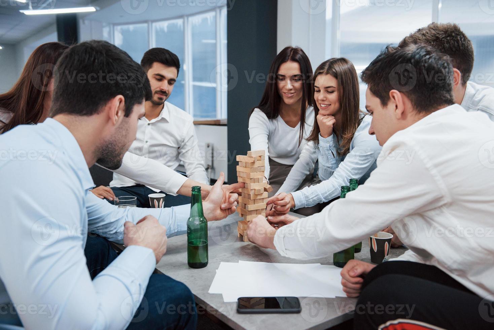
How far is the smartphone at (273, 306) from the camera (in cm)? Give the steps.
Edges: (236, 306), (300, 305)
Actual size parallel to the image plane: about 18.7 cm
Apparent size = sqrt((300 - 236)^2 + (306 - 305)^2) = 64 px
Focal length: about 380 px
Depth = focal length * actual size / apparent size = 380 * 18.7 / 64 = 111.0 cm
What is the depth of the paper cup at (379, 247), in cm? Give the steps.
Edges: (380, 231), (380, 263)
Actual size parallel to the image plane: about 11.8 cm
Apparent size = 263 - 231 = 32 px
Depth = focal length * actual size / apparent size = 380 * 11.8 / 32 = 140.1 cm
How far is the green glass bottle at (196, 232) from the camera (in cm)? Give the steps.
Edges: (196, 185), (198, 268)
Actual size parallel to the image plane: about 32.0 cm
Apparent size = sqrt((198 - 196)^2 + (268 - 185)^2) = 83 px
Depth = focal length * actual size / apparent size = 380 * 32.0 / 83 = 146.5 cm
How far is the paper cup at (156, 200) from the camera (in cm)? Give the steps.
Edges: (148, 196), (165, 196)
Actual size parallel to the image plane: about 8.5 cm
Apparent size = 165 - 148 = 17 px
Depth = focal length * actual size / apparent size = 380 * 8.5 / 17 = 190.0 cm
